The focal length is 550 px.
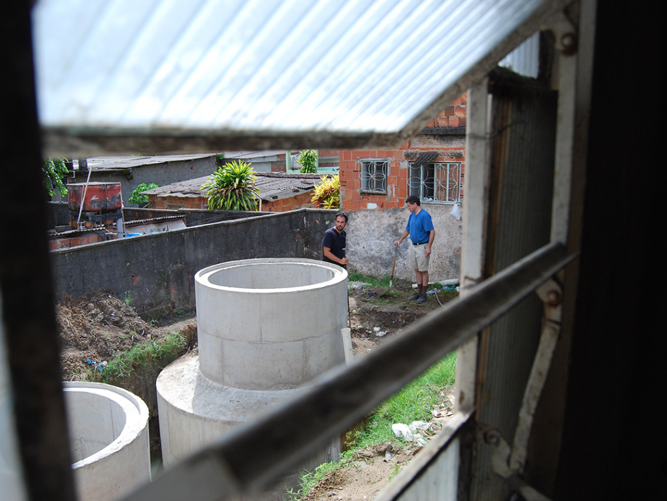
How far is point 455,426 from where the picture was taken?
6.10 feet

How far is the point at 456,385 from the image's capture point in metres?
2.03

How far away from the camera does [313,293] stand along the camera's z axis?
6.65 m

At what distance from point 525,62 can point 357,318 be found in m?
7.50

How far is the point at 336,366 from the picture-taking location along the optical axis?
7168 mm

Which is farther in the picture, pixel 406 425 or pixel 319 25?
pixel 406 425

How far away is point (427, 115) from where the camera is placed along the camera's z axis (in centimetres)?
206

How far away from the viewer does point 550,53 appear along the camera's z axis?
2.21 meters

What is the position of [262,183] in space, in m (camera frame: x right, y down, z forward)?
(-2.55, -2.41, 19.72)

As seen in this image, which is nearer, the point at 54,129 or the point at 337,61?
the point at 54,129

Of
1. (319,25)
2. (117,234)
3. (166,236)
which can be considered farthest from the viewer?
(117,234)

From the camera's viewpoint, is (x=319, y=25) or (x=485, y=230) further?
(x=485, y=230)

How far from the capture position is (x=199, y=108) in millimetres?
1388

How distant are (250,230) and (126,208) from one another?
21.5 ft

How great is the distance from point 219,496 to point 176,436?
6.61 m

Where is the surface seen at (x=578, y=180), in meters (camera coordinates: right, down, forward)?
(0.84, -0.24, 1.90)

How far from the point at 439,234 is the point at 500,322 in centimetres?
837

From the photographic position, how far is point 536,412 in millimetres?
2123

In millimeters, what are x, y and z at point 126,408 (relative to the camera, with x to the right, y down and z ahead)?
(-2042, 1555, 5376)

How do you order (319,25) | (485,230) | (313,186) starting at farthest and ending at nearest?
(313,186) > (485,230) > (319,25)

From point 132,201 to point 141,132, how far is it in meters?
20.7

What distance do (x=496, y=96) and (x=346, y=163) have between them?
9.63m

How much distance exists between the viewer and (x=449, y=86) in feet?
6.33
